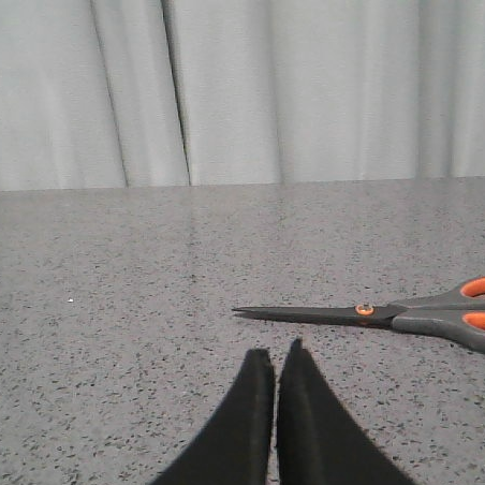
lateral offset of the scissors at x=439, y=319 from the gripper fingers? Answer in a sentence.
The left/right displacement of the scissors at x=439, y=319 relative to the tool tip is 9.5 cm right.
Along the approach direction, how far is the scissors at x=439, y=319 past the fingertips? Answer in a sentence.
Looking down the gripper's axis, the fingertips are behind the scissors at x=439, y=319 by 16.9 cm.
